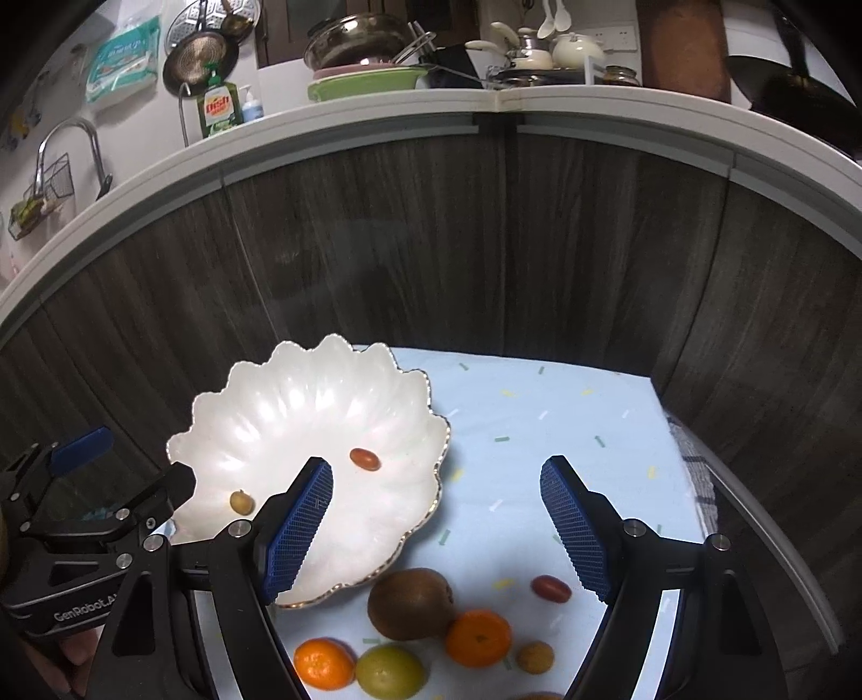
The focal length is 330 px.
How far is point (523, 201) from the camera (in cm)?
49.4
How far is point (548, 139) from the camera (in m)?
0.378
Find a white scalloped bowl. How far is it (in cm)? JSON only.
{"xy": [302, 399], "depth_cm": 36.2}
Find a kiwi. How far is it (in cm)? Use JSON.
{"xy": [411, 603], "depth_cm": 18.0}
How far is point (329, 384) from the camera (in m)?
0.362
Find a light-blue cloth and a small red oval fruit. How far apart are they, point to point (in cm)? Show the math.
Light-blue cloth: pixel (566, 431), depth ≈ 32.4 cm
Small red oval fruit: pixel (365, 458), depth ≈ 30.8 cm
Gap across the image ≈ 20.5 cm
Depth gap = 32.4 - 30.8 = 1.6 cm
Total distance = √(gap across the image² + depth gap²) = √(20.5² + 1.6²) = 20.6 cm
